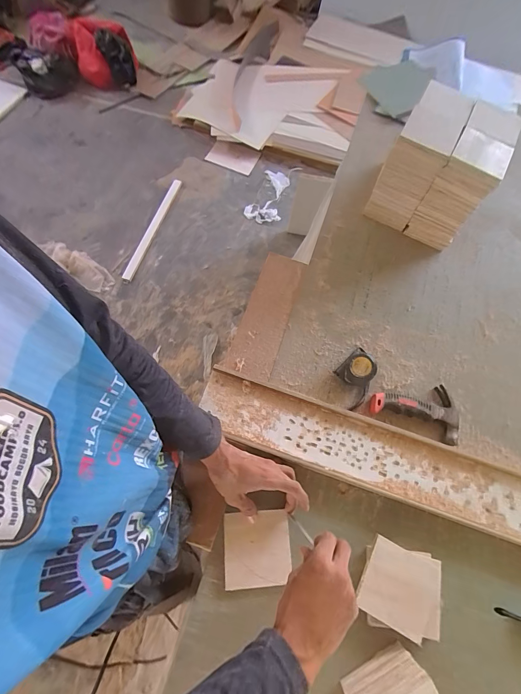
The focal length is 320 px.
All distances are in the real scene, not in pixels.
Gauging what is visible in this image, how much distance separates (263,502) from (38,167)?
2.09 m

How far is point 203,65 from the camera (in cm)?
200.0

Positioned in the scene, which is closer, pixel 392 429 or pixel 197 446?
pixel 197 446

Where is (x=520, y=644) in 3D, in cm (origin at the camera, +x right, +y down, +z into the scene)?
(38.2, 43.7, 47.6)

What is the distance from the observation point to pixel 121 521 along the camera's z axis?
0.37 metres

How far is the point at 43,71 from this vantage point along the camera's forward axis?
1855mm

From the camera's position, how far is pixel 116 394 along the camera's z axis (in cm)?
36.7

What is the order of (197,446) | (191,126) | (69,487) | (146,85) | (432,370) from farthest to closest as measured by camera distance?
(146,85) > (191,126) > (432,370) > (197,446) > (69,487)

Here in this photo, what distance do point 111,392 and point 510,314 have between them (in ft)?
2.51

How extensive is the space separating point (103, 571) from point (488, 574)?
0.56 meters

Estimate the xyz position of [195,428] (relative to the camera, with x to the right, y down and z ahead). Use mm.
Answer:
(-89, 113, 447)

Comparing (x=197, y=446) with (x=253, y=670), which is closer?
(x=253, y=670)

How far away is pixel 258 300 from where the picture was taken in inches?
26.10

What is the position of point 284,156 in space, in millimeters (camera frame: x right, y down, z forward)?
(133, -1075, 1831)

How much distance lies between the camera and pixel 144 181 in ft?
5.67

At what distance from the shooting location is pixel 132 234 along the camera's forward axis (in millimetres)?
1602

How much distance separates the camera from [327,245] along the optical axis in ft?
2.38

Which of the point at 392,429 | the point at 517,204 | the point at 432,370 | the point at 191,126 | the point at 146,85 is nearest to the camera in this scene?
the point at 392,429

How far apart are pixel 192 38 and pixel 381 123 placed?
1993 millimetres

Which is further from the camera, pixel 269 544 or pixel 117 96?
pixel 117 96

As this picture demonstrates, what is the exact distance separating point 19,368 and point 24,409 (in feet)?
0.11

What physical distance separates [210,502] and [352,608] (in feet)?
0.80

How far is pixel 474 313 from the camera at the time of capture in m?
0.67
